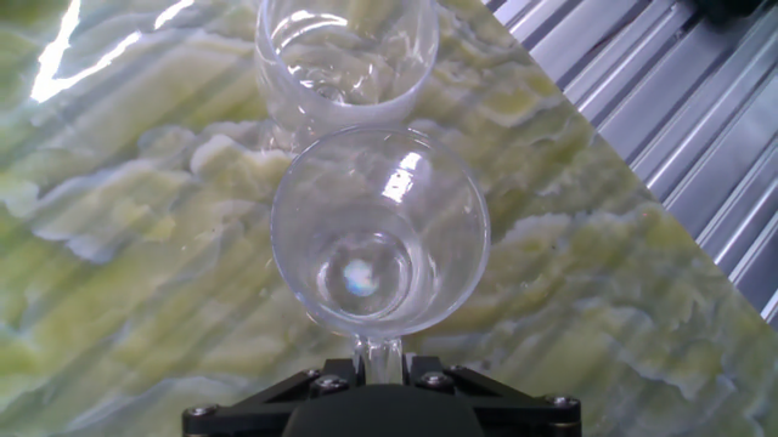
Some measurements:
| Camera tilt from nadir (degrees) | 17 degrees |
